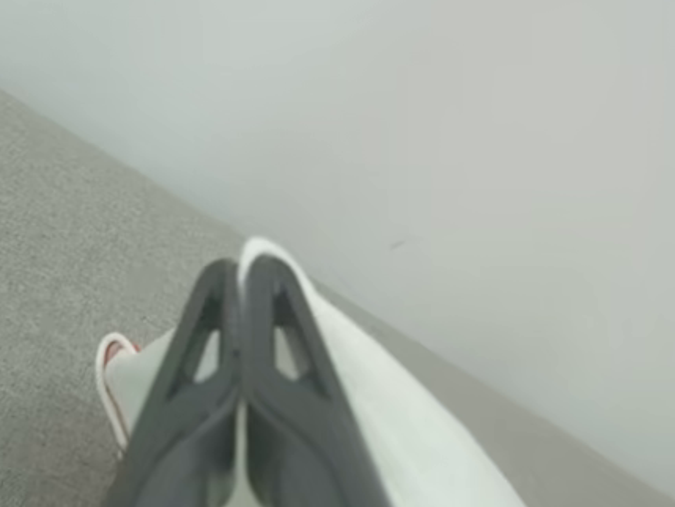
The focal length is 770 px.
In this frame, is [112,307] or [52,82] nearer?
[112,307]

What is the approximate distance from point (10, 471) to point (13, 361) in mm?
41

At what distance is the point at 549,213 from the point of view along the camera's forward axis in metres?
0.636

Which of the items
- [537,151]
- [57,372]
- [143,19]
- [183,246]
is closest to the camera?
[57,372]

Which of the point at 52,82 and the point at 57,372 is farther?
the point at 52,82

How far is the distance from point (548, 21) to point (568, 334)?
279mm

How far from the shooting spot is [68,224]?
31.2 cm

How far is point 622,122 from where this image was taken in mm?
606

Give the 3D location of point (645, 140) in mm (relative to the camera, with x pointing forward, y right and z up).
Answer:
(616, 236, 87)

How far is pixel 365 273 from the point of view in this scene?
639 millimetres

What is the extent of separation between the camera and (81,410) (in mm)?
235

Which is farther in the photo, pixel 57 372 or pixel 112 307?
pixel 112 307

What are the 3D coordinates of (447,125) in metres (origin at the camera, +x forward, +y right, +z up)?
(0.586, 0.082, 0.097)

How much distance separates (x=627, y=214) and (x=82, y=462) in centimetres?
53.4

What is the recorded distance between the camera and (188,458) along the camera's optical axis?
0.073 m

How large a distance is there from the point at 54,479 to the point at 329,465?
16.5cm

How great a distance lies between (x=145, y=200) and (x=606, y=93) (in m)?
0.374

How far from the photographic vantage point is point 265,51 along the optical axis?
539 millimetres

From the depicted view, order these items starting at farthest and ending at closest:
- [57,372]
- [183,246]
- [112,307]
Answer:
[183,246], [112,307], [57,372]

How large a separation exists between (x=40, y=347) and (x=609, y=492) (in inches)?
15.91

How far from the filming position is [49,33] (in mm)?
510

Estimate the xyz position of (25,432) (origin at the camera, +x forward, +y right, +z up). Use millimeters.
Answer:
(214, -92, -53)

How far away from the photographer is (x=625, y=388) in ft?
2.412
